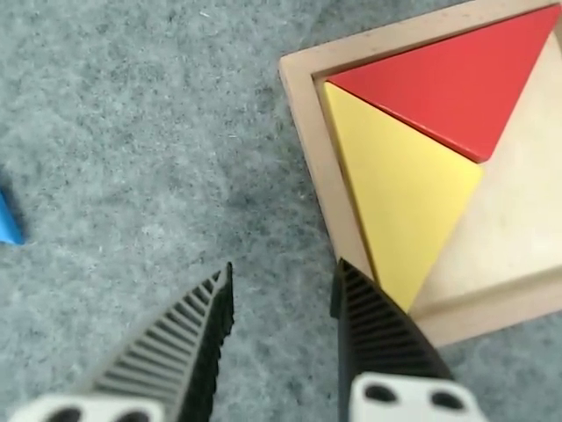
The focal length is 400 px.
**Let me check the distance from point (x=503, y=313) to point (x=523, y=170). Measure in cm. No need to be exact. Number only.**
5

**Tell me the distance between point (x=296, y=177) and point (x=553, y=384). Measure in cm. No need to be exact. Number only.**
12

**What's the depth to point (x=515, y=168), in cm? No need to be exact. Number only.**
14

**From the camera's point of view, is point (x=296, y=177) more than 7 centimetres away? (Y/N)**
Y

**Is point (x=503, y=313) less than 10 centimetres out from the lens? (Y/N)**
N

